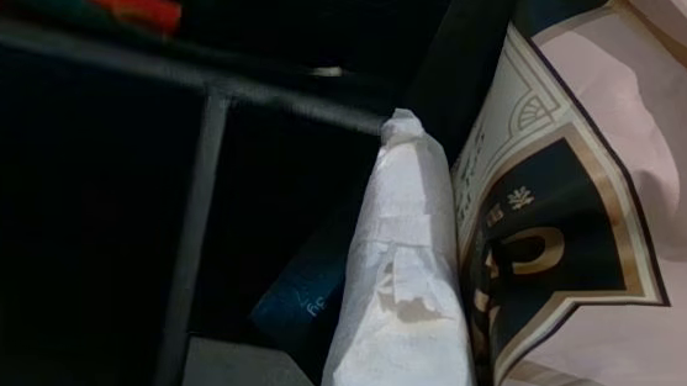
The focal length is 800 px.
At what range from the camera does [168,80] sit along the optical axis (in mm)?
137

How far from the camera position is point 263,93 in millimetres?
143

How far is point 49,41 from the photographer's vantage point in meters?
0.13

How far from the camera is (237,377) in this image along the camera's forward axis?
0.649 ft

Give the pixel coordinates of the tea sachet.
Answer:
(596, 238)

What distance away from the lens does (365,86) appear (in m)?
0.16
